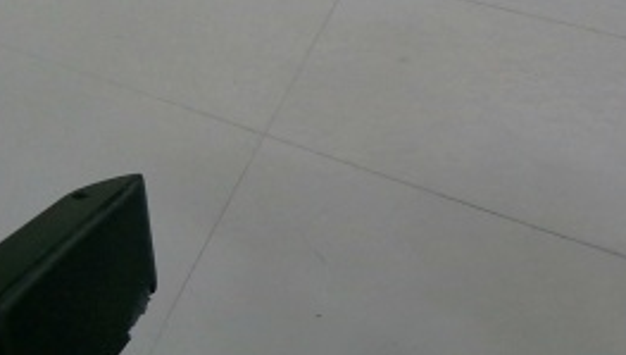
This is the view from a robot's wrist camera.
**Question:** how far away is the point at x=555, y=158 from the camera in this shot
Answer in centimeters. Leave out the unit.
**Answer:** 19.2

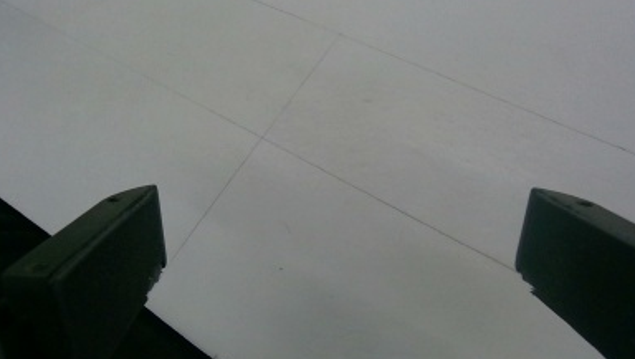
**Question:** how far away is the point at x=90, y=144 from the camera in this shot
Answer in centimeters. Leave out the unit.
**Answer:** 21.6

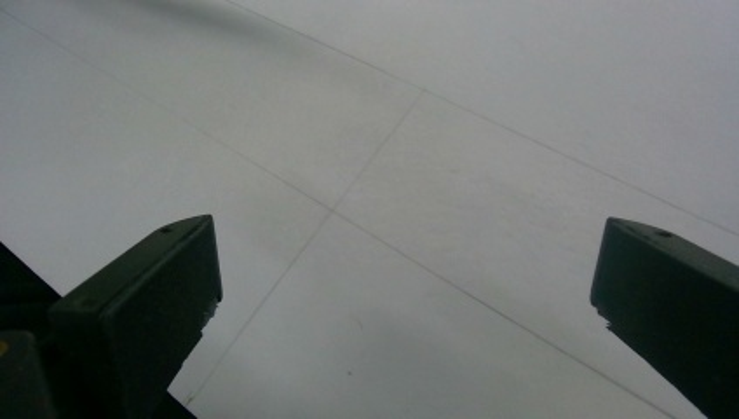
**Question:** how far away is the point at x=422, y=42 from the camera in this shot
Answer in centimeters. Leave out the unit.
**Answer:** 24.1

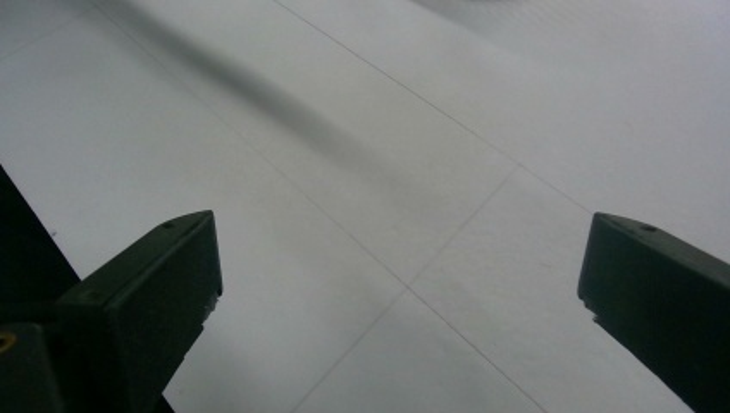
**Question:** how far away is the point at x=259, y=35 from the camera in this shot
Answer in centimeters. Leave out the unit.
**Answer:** 25.7

